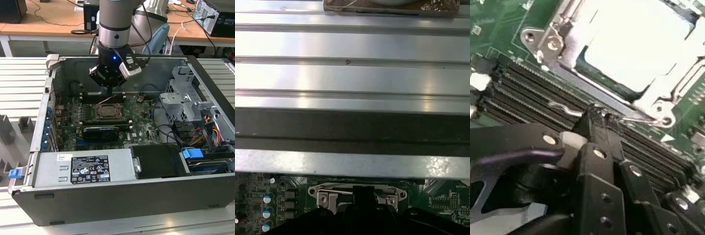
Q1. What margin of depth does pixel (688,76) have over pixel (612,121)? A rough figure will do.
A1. The gap is 1 in.

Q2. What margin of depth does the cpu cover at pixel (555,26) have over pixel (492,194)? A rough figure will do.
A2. The gap is 3 in.

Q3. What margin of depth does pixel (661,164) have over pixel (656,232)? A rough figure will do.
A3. The gap is 5 in.

